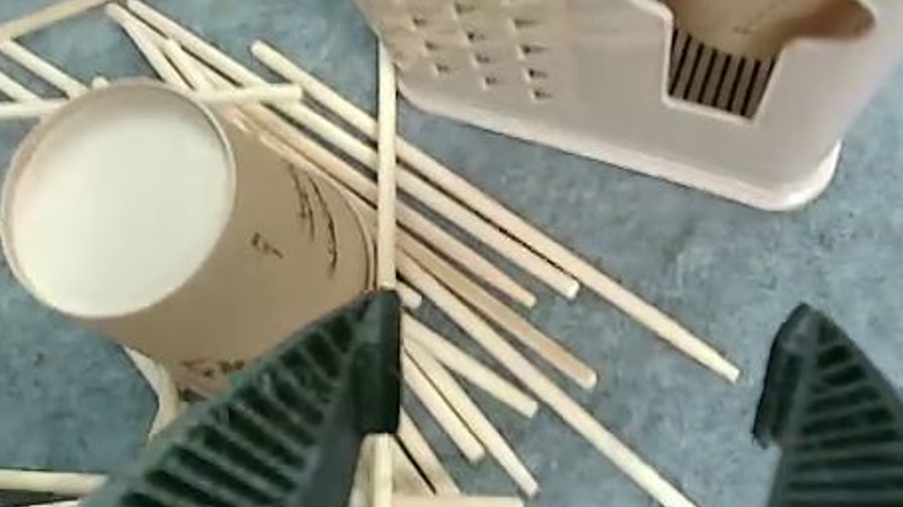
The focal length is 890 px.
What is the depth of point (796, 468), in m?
0.094
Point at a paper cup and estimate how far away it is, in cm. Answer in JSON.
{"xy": [160, 225], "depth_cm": 18.4}
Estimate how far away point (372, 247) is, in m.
0.276
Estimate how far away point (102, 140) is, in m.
0.192
